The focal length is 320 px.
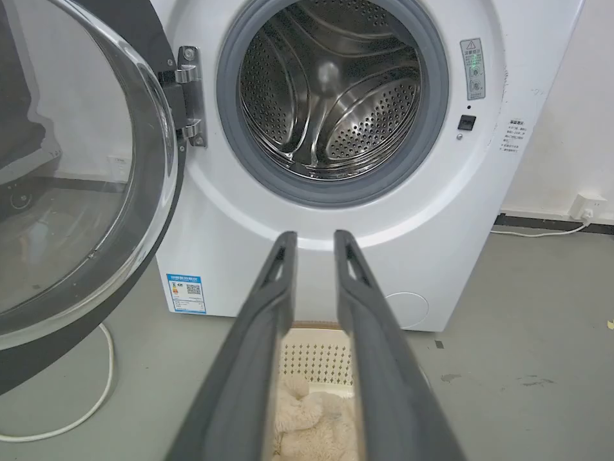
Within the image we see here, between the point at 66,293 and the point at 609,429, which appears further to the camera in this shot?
the point at 609,429

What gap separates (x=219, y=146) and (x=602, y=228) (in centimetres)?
142.8

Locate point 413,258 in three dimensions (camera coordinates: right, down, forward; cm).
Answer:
(19.8, 5.4, 58.4)

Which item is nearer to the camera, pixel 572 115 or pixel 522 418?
pixel 522 418

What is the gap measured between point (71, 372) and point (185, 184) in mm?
437

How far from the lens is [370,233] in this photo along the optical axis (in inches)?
22.59

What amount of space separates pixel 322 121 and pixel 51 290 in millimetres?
698

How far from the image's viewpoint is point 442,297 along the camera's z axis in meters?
0.64

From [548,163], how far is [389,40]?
72.9 cm

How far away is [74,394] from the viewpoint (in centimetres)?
57.8

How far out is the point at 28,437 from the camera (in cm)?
51.2

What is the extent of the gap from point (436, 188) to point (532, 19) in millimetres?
261

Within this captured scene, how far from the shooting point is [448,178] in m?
0.51

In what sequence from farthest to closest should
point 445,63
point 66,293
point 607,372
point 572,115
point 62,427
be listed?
point 572,115 → point 607,372 → point 62,427 → point 445,63 → point 66,293

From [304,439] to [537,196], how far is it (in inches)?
44.41

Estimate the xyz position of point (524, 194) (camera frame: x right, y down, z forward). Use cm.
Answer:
(77.6, -12.9, 107.7)

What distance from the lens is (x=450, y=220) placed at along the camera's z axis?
533mm

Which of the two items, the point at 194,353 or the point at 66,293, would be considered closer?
the point at 66,293

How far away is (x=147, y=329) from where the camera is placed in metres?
0.70

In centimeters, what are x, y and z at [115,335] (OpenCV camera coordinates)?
(-40.8, 22.4, 68.5)

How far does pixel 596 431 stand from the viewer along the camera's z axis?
0.55 metres

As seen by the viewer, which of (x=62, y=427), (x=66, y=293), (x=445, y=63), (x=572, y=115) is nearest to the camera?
(x=66, y=293)

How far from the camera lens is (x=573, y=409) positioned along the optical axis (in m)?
0.59
